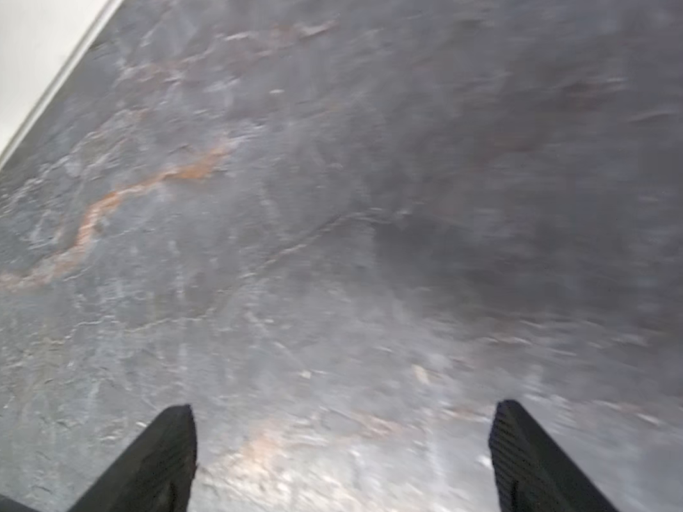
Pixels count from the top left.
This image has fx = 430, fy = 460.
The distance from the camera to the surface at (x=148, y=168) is 0.178 m.
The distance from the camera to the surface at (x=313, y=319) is 0.158 m.
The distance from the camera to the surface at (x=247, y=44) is 0.160 m.
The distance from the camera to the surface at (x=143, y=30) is 0.175 m.
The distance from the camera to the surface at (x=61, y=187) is 0.195 m.
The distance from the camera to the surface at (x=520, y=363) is 0.136 m.
